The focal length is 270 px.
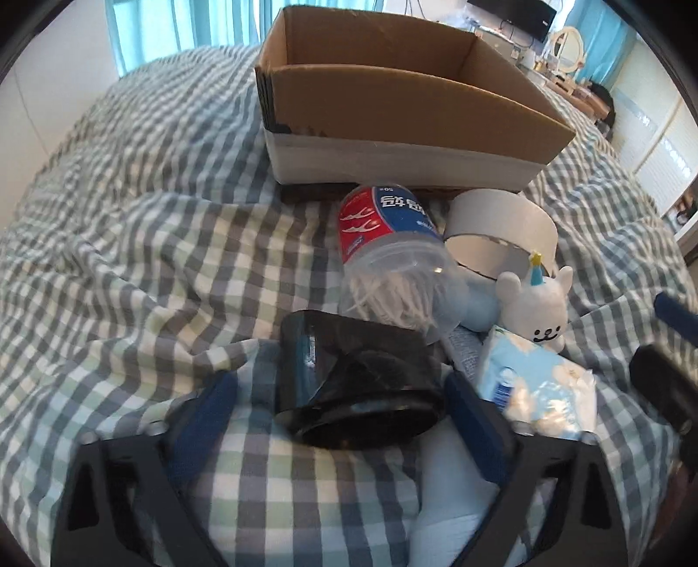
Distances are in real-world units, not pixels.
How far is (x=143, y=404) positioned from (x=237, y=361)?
0.050m

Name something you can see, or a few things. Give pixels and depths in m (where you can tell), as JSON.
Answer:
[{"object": "blue-and-white cloud-print tissue pack", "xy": [536, 384]}, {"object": "red-and-blue label", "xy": [398, 212], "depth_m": 0.129}, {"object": "party hat", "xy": [536, 274], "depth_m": 0.107}, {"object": "white tape roll", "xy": [501, 227], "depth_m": 0.116}]

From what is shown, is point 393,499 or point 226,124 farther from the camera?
point 226,124

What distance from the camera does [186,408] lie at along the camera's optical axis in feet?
0.244

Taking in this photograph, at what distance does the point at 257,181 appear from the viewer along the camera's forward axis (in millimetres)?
173

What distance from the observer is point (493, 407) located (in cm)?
7.5

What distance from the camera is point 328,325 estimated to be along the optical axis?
0.317ft

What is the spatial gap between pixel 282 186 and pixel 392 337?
4.98 inches

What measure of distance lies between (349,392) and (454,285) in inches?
2.81

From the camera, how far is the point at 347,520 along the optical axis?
71 mm

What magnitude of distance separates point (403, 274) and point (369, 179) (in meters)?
0.083

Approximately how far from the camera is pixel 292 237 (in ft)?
0.539

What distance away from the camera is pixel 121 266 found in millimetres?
131

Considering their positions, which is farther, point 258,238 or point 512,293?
point 258,238

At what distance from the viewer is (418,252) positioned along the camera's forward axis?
11.6 cm

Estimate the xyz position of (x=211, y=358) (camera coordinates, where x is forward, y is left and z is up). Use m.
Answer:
(0.108, 0.056, -0.026)

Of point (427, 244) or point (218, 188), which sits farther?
point (218, 188)

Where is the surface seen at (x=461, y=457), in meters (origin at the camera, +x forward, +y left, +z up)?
(0.083, -0.048, -0.061)
